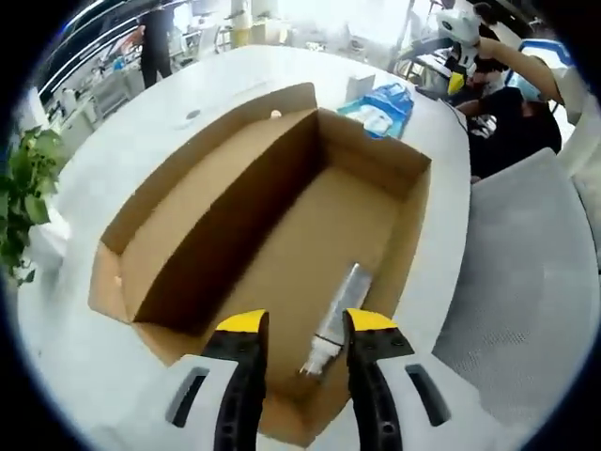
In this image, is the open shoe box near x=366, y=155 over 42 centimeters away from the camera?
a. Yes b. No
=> b
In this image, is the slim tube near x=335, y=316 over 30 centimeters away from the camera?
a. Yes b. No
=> b
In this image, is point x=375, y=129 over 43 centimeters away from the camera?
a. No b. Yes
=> a
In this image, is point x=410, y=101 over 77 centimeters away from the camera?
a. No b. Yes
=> a
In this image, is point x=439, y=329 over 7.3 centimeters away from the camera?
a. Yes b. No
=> a
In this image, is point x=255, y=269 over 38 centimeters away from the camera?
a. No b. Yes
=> a
